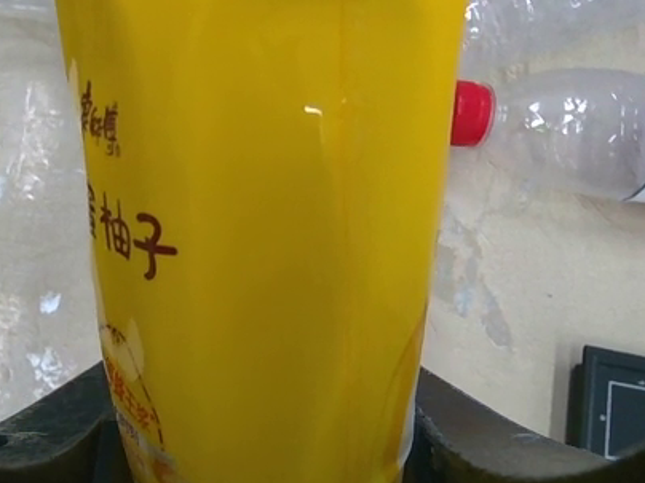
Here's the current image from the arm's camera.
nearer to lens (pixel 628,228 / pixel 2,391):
pixel 2,391
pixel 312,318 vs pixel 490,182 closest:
pixel 312,318
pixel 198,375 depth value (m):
0.065
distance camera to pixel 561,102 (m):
0.316
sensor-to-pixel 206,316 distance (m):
0.062
